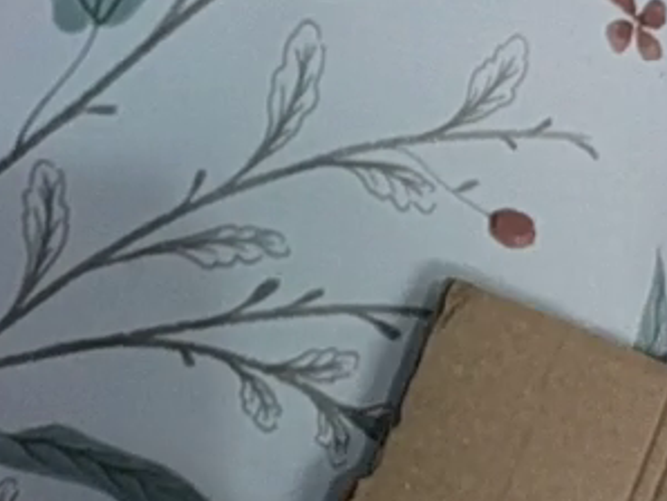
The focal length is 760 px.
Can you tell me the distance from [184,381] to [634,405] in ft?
0.22

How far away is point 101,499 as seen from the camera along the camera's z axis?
0.09 m

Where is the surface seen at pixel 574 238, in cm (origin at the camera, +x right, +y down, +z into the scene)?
(3.7, -0.2, 11.2)

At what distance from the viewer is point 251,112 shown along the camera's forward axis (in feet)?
0.31

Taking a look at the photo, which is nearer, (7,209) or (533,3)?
(7,209)

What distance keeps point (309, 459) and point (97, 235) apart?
0.134 feet

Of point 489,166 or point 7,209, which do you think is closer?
point 7,209

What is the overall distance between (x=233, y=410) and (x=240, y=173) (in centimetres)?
3.1

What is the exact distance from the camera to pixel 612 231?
0.11 m

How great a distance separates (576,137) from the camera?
11.2 centimetres

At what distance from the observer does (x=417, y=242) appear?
10.4cm

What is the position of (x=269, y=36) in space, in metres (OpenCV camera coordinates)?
(-0.008, -0.028, 0.096)

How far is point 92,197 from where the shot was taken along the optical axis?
9.0 centimetres

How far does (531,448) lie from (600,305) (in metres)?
0.03

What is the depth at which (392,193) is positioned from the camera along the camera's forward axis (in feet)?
0.34

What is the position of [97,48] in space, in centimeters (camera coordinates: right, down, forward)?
(-2.9, -2.5, 8.9)

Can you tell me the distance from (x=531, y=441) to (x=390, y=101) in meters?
0.05

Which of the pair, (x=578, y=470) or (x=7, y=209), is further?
(x=578, y=470)

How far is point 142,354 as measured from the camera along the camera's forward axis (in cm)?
9.3

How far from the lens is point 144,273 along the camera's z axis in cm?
9.3
